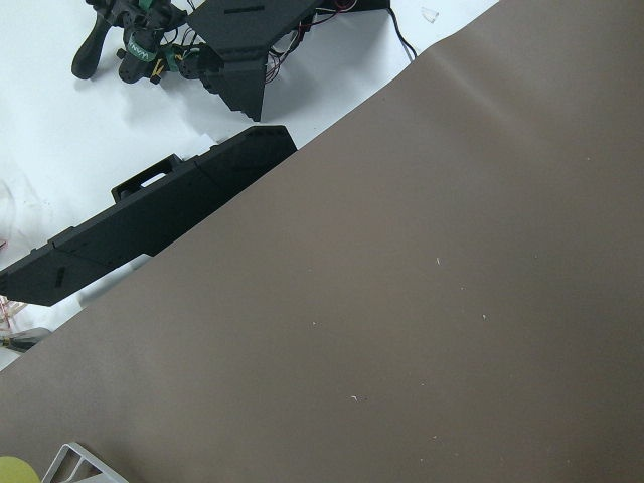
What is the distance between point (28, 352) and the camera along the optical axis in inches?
21.50

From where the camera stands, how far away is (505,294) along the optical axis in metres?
0.473

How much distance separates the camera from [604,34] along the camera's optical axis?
0.523 metres

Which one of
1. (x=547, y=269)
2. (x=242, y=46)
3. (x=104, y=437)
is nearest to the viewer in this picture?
(x=547, y=269)

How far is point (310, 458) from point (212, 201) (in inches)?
12.66

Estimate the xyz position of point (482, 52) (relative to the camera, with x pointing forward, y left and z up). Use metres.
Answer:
(0.542, -0.185, 0.222)

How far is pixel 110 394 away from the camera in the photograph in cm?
51.7

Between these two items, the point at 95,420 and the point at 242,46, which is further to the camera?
the point at 242,46

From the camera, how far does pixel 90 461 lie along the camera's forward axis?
0.490 meters

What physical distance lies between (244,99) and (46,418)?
453 mm

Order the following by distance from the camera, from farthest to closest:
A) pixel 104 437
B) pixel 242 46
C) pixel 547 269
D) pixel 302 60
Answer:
pixel 302 60, pixel 242 46, pixel 104 437, pixel 547 269

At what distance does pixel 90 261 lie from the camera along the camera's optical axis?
0.577 m

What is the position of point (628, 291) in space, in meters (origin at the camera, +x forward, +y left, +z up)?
(0.454, -0.298, -0.046)

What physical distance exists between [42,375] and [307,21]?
23.49 inches

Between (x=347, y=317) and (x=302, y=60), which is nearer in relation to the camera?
(x=347, y=317)

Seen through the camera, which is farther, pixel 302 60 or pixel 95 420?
pixel 302 60

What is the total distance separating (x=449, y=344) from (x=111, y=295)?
1.258 ft

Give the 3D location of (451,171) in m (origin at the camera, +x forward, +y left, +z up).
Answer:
(0.514, -0.141, 0.080)

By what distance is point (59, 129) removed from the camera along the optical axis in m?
0.744

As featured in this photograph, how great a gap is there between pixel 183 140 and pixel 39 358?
0.350 meters

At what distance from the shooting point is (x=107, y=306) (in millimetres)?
543

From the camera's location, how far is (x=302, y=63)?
0.699m

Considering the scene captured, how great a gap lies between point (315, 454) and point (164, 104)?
54.8 centimetres
